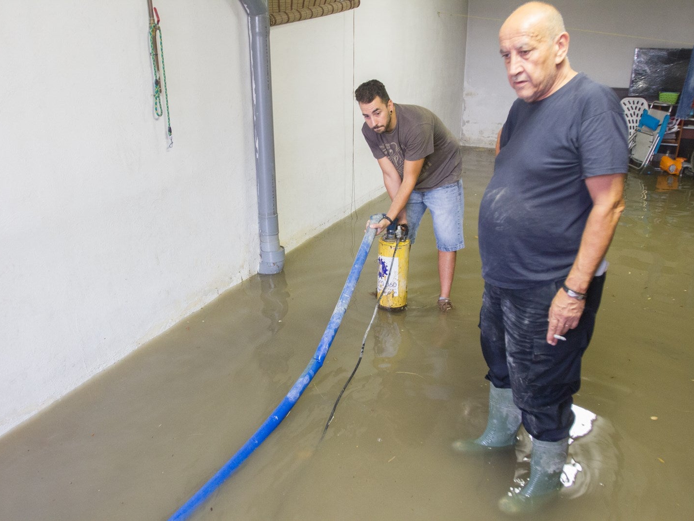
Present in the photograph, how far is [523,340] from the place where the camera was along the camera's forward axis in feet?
5.21

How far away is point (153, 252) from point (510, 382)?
1773 mm

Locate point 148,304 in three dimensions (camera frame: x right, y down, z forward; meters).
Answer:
(-0.96, 0.21, 2.70)

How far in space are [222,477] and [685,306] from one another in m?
2.71

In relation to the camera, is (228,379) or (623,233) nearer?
(228,379)

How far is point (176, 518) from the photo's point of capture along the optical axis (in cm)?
158

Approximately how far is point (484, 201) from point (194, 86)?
1.82m

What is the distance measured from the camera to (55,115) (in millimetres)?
2073

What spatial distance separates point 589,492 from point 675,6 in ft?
26.9

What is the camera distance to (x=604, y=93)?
1.32 meters

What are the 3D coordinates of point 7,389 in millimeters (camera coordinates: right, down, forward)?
(-1253, 475, 2061)

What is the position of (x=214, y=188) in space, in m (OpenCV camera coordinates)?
(-0.73, -0.40, 3.08)

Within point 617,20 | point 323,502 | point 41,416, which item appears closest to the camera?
point 323,502

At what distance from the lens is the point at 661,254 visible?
395 cm

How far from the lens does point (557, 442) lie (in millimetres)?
1658

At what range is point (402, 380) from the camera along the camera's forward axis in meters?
2.41

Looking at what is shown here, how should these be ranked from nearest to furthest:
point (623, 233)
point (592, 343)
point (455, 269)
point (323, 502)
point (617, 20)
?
point (323, 502)
point (592, 343)
point (455, 269)
point (623, 233)
point (617, 20)

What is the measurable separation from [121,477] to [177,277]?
1.22 metres

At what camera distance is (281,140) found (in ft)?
12.2

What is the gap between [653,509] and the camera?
1.72 meters

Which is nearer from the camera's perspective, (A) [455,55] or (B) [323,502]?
(B) [323,502]

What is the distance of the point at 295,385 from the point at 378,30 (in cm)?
388

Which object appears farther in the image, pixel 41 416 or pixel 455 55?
pixel 455 55
